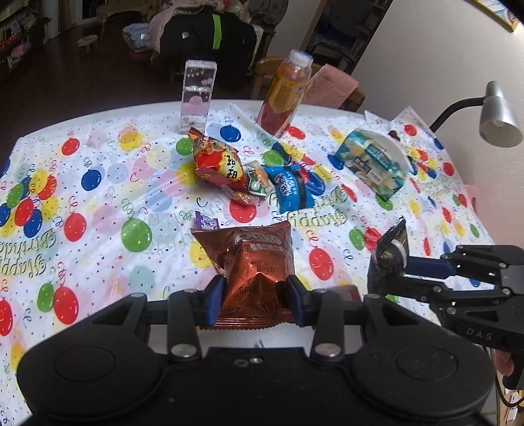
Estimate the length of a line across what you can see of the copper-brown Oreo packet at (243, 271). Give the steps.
Physical size ~ 6.9 cm
Endpoints: (240, 226), (248, 328)
Apparent size = sqrt((248 - 240)**2 + (328 - 226)**2) = 102 px
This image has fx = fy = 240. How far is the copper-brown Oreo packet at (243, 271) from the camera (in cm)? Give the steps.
Distance from the camera = focal length * physical size / apparent size = 240 * 6.9 / 102 = 16.2 cm
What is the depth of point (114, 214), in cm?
31.6
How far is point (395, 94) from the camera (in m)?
0.870
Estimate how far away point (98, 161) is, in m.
0.351
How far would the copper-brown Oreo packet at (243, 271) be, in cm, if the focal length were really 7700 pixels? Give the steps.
Distance from the camera = focal length * physical size / apparent size = 7700 * 6.9 / 102 = 520.9 cm
